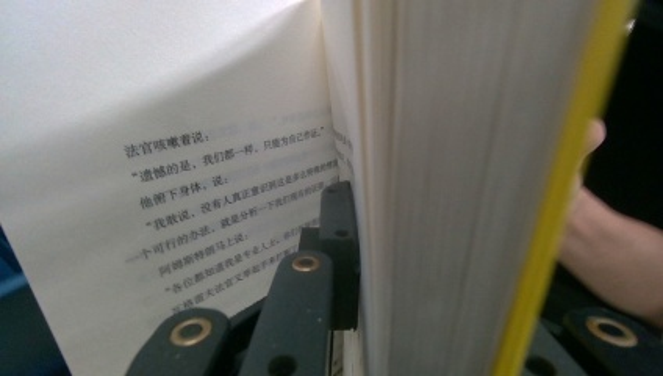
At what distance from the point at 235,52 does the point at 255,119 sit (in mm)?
25

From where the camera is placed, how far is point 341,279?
0.078 meters

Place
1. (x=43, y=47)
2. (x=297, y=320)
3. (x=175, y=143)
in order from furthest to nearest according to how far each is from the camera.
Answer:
(x=175, y=143), (x=43, y=47), (x=297, y=320)

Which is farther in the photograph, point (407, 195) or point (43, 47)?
point (43, 47)

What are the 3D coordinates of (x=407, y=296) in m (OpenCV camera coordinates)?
(0.013, 0.019, 0.061)

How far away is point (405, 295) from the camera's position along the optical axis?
6.1 cm

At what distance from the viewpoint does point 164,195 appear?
0.101 metres

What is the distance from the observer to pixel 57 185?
3.40 inches

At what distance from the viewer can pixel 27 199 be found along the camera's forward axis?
84 mm

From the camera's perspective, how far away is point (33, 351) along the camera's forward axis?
161 mm

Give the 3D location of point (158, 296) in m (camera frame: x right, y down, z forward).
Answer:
(-0.053, 0.033, 0.103)

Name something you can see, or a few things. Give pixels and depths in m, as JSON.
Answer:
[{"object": "printed white page", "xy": [163, 179], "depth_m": 0.100}]

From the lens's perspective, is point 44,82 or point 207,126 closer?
point 44,82

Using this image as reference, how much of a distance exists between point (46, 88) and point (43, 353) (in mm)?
152

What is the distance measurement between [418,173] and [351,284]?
3.5cm

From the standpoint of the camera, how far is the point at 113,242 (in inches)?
3.77

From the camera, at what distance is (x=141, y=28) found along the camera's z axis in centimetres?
9.2

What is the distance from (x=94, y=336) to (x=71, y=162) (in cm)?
4.8
